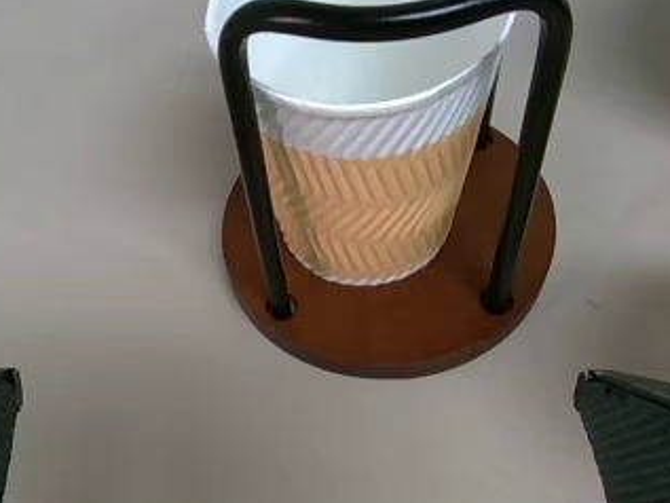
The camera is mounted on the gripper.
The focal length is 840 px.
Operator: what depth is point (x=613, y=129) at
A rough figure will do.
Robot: 304 mm
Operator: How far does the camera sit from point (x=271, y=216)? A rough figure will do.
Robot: 220 mm
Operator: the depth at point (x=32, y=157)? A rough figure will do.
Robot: 310 mm
